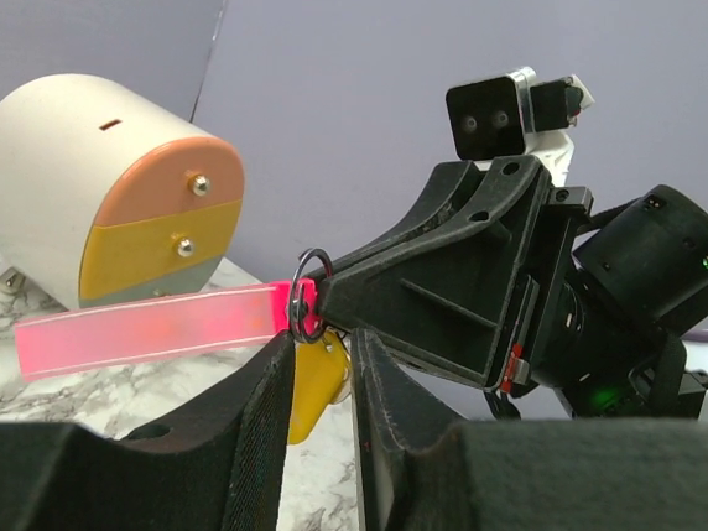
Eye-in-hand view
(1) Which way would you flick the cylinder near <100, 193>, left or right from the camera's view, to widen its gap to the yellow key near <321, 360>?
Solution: left
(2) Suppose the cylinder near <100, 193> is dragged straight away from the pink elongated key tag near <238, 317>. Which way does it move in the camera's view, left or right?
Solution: left
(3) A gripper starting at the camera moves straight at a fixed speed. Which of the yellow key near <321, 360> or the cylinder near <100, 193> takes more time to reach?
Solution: the cylinder
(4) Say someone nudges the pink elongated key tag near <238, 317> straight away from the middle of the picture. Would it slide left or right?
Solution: left
